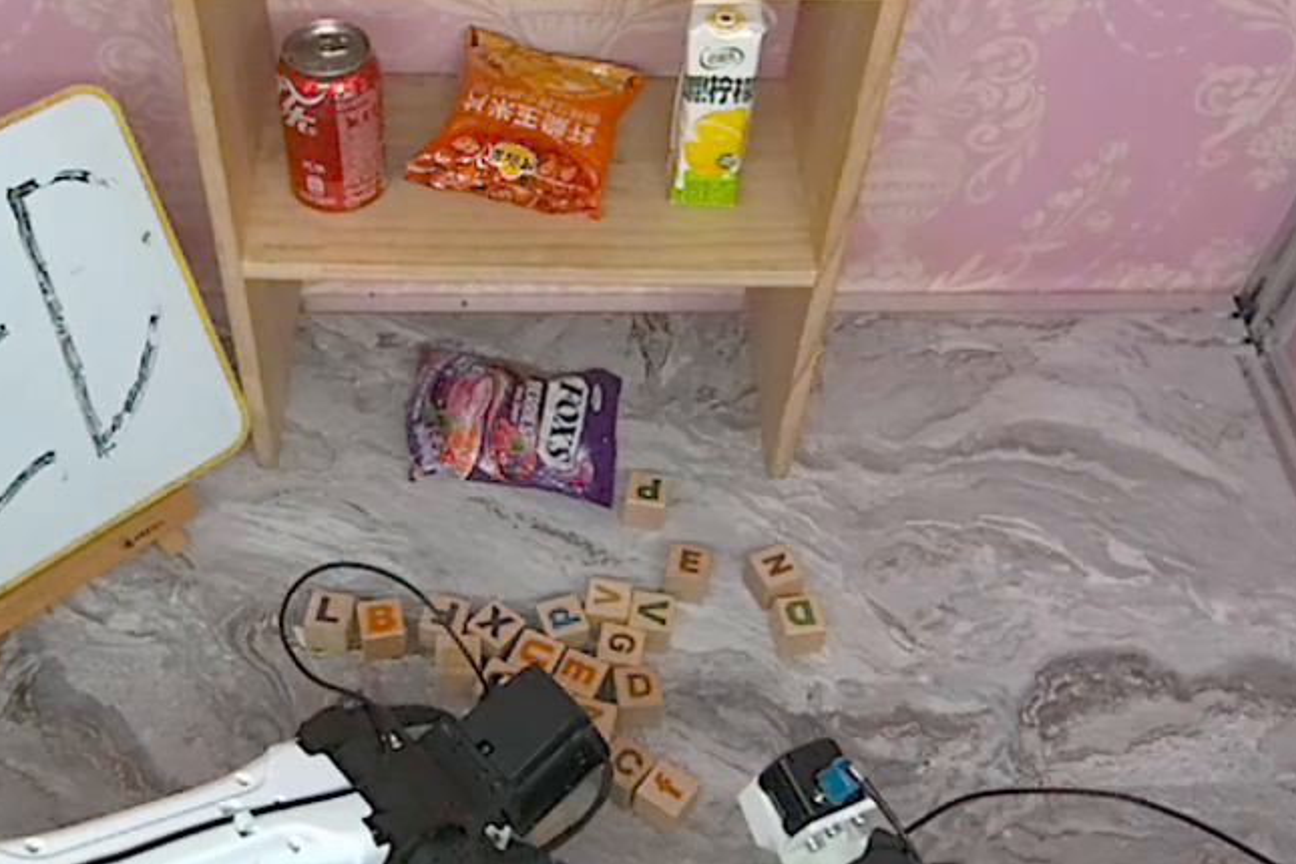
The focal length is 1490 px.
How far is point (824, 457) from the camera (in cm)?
113.4
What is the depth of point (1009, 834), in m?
0.94
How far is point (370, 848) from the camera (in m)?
0.58
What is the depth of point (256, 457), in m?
1.11
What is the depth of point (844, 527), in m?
1.09
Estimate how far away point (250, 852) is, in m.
0.55
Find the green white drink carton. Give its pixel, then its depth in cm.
(716, 99), 92.4 cm
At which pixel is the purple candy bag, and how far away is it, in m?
(471, 414), 1.110 m
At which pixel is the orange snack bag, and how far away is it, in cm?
(539, 125), 98.8 cm
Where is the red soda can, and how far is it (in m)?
(330, 91), 0.909 m
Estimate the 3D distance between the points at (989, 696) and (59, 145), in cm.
70.7
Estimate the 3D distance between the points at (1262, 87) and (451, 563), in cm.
69.6
